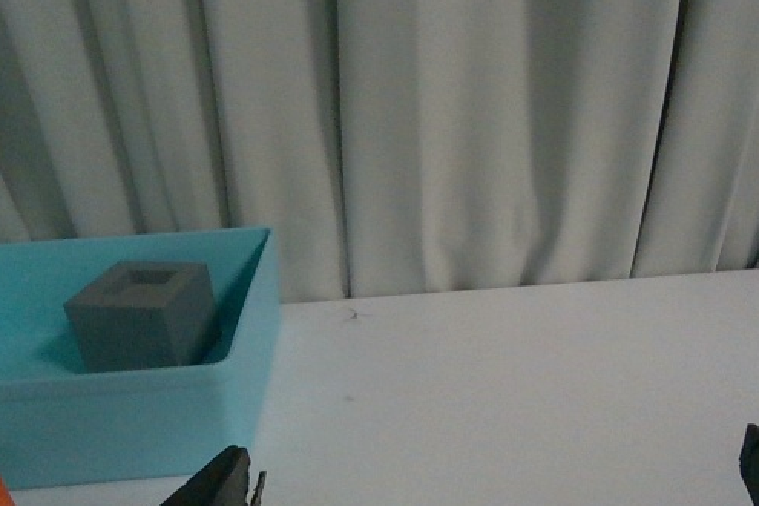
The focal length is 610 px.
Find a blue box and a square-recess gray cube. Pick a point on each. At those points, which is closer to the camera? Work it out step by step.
Blue box: pixel (0, 368), depth ~ 59.0 cm
Square-recess gray cube: pixel (147, 313), depth ~ 50.7 cm
Depths: 50.7 < 59.0
Closer: square-recess gray cube
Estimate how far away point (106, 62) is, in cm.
52.4
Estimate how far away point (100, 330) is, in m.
0.520
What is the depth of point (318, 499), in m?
0.444
